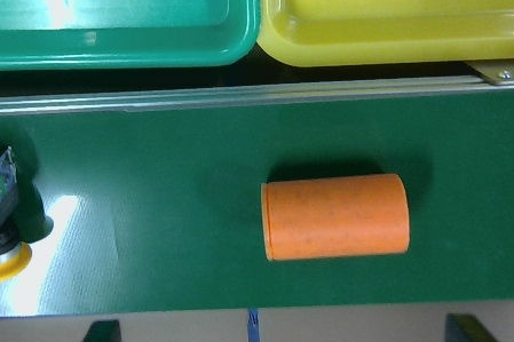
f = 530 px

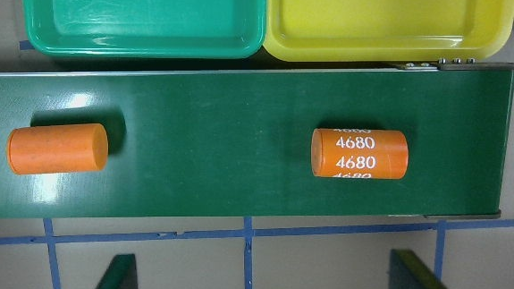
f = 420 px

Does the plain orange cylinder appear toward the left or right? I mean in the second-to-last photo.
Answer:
right
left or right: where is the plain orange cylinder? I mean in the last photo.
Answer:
left
